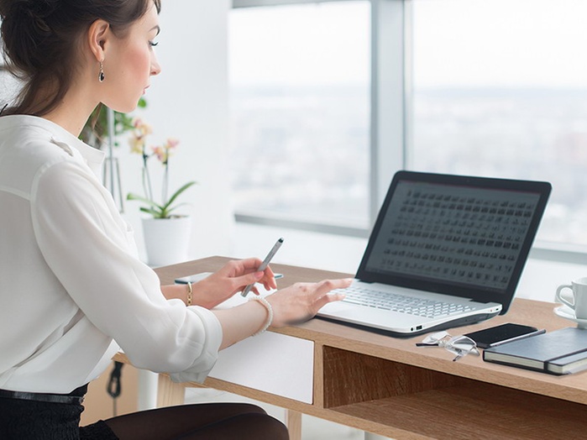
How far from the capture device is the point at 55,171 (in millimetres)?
1259

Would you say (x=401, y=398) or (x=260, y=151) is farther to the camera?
(x=260, y=151)

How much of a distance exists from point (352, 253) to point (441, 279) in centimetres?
233

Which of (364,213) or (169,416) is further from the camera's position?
(364,213)

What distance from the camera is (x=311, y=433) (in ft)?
9.98

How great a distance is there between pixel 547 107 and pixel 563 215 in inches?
16.3

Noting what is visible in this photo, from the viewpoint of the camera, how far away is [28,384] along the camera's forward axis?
4.22 feet

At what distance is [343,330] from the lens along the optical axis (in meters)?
1.44

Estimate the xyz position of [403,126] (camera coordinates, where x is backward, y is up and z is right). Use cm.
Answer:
(-383, 41, 48)

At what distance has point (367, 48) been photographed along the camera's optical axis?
3.86 meters

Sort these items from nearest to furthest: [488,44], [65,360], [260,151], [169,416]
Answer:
[65,360]
[169,416]
[488,44]
[260,151]

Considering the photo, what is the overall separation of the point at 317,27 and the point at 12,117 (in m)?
2.81

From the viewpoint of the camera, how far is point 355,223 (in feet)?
13.0

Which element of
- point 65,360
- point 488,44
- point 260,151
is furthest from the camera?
point 260,151

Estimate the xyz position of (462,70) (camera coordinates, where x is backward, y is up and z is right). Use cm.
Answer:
(-355, 61, 69)

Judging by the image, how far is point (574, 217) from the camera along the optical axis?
3.25m

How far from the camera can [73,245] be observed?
49.2 inches

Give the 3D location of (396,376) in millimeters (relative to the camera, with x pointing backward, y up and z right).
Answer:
(-1555, -279, 184)

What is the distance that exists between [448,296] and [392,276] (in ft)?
0.46

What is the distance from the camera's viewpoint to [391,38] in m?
3.74

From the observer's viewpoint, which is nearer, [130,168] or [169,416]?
[169,416]

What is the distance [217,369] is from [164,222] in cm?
151

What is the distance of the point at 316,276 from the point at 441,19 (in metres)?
2.02
